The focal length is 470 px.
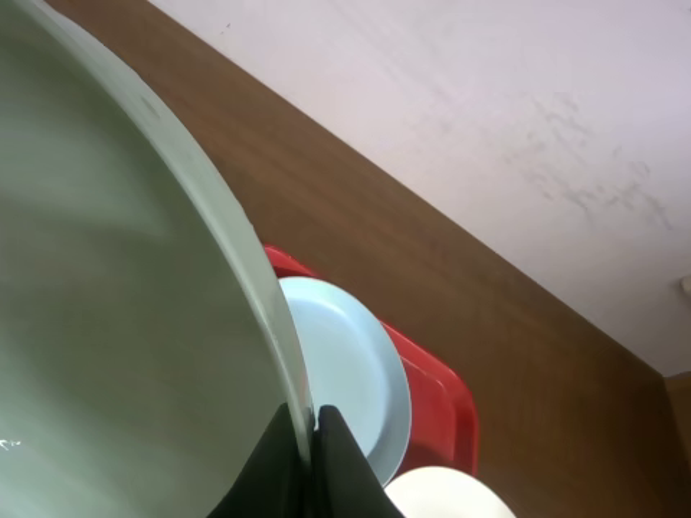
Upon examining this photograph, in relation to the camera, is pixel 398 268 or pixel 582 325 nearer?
pixel 398 268

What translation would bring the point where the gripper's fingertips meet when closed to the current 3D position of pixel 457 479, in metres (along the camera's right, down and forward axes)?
(0.103, 0.156, 0.315)

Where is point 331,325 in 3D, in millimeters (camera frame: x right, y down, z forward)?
(-14, 62, 434)

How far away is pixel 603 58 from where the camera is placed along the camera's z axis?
494 millimetres

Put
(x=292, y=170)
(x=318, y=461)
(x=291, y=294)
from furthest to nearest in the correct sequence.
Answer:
(x=292, y=170) > (x=291, y=294) > (x=318, y=461)

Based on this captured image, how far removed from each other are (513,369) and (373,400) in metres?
0.251

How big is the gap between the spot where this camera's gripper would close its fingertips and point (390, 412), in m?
0.348

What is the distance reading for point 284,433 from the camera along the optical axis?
77 millimetres

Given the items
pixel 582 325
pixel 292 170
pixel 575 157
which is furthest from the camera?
pixel 582 325

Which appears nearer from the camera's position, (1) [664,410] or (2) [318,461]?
(2) [318,461]

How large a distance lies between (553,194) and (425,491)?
16.16 inches

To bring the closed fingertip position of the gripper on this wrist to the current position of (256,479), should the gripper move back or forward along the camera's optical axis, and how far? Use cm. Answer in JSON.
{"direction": "back", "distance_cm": 3.2}

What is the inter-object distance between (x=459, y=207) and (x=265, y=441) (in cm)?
62.0

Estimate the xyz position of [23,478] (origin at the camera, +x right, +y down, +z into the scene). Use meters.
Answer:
(-0.105, 0.072, 0.144)

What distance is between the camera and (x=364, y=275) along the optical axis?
0.512 m

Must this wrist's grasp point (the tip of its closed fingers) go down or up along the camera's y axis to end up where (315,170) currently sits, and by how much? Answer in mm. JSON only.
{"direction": "up", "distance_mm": 138}

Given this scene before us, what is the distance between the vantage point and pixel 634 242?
0.661m

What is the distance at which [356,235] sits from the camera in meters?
0.536

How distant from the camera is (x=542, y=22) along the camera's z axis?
1.561ft

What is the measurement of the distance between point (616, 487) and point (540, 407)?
146mm

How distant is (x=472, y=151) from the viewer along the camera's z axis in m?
0.594

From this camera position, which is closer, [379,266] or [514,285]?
[379,266]

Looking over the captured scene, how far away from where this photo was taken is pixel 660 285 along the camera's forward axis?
2.337ft

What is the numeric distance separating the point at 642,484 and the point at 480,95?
55.6 cm

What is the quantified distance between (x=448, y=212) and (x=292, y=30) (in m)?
0.317

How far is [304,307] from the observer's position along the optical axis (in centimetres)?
42.4

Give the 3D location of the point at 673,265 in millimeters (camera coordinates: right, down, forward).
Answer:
(450, 9, 679)
